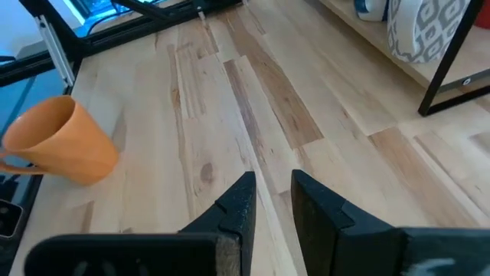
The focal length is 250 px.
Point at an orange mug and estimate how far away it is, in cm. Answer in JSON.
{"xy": [55, 136], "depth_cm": 26.9}
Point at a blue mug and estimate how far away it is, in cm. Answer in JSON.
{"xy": [373, 14], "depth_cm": 33.7}
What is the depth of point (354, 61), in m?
0.381
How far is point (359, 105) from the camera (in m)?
0.327
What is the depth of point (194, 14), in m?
0.589
